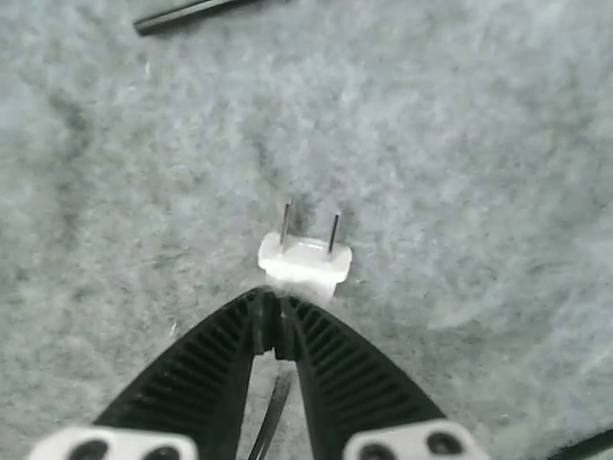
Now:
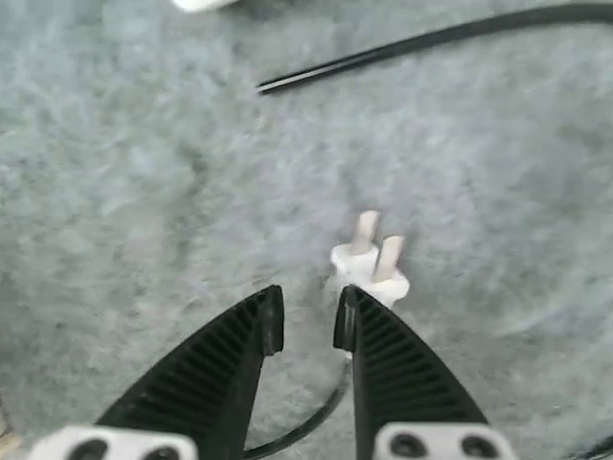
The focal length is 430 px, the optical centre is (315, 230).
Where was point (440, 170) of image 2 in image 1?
[358, 134]
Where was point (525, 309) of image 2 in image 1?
[462, 300]
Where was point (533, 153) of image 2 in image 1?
[463, 116]
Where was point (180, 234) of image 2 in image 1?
[64, 205]
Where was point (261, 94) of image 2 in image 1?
[141, 34]
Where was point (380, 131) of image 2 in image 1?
[287, 85]
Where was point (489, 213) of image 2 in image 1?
[417, 186]
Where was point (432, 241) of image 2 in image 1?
[357, 220]
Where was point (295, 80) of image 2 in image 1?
[182, 18]
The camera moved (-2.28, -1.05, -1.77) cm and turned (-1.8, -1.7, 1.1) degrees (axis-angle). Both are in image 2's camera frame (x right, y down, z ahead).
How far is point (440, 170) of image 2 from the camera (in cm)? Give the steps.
Match in image 1: (358, 134)
Lens distortion: small
Without the rotation = (358, 134) rotated by (1.8, 1.7, -1.1) degrees = (369, 118)
Disparity in x = 369 - 440 = -71 px
Pixels from centre = 369 - 315 = 54 px
Depth = (focal length * move right - pixels from centre * move ahead) / disparity = (430 * (-2.28) - 54 * (-1.77)) / (-71) = (-980.4 - (-95.58)) / (-71) = -884.82 / (-71) = 12.5 cm
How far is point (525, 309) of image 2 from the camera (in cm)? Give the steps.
Match in image 1: (462, 300)
Lens distortion: small
Without the rotation = (462, 300) rotated by (1.8, 1.7, -1.1) degrees = (477, 284)
Disparity in x = 477 - 525 = -48 px
Pixels from centre = 477 - 315 = 162 px
Depth = (focal length * move right - pixels from centre * move ahead) / disparity = (430 * (-2.28) - 162 * (-1.77)) / (-48) = (-980.4 - (-286.74)) / (-48) = -693.66 / (-48) = 14.5 cm
